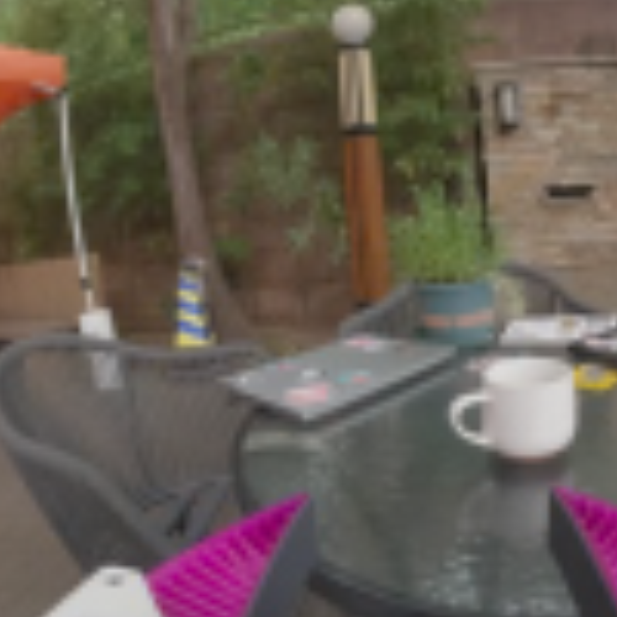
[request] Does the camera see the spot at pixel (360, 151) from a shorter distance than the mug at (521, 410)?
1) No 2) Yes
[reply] 1
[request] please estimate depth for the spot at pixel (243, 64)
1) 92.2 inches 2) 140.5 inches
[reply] 2
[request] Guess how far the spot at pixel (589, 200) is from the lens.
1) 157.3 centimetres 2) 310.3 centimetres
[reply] 2
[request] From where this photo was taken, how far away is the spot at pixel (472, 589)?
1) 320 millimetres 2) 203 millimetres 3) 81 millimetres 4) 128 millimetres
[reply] 1
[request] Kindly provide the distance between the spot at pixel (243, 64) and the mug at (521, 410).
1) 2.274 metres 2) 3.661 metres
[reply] 2
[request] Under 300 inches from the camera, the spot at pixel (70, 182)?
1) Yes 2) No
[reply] 1
